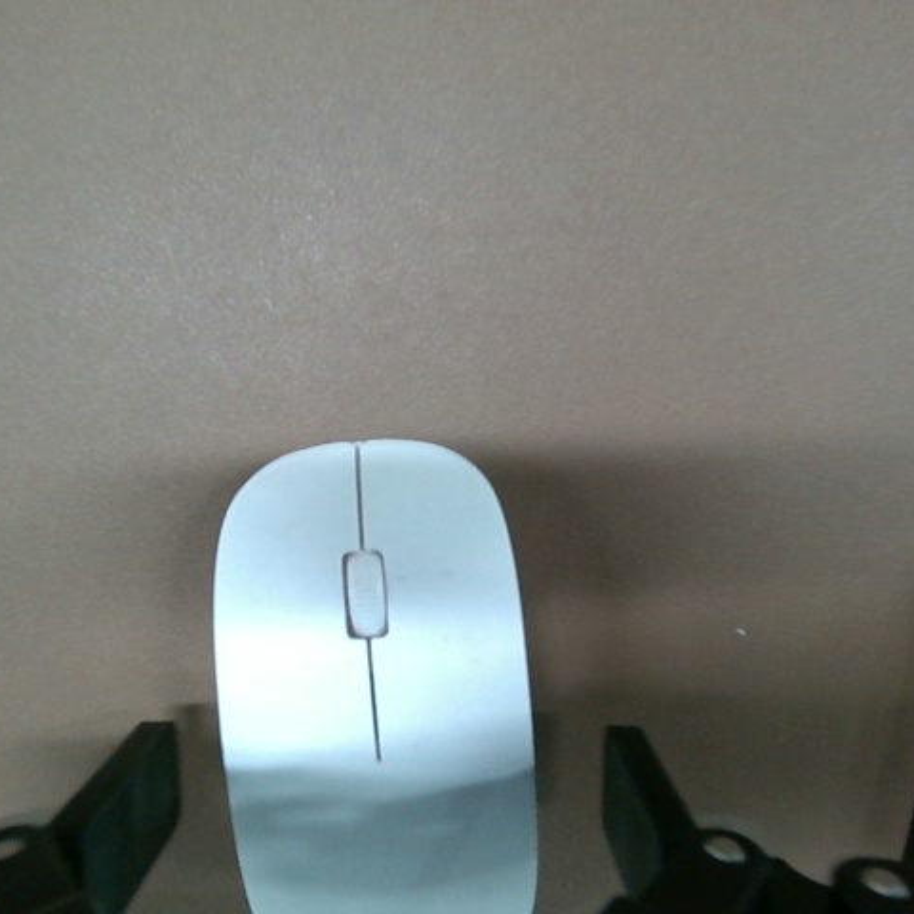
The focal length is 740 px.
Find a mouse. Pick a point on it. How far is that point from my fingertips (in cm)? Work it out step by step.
Where the fingertips would meet: at (391, 744), depth ~ 16.4 cm
Mouse: at (376, 715), depth ~ 13.8 cm
Ahead = object depth - fingertip depth = 13.8 - 16.4 = -2.6 cm
Right of the fingertips ~ -0.1 cm
Down from the fingertips ~ -1.5 cm
Distance = sqrt(ahead**2 + right**2 + down**2) = sqrt((-2.6)**2 + (-0.1)**2 + (-1.5)**2) = 3.0 cm
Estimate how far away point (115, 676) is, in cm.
15.5
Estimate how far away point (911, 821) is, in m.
0.17
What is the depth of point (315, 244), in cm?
14.6
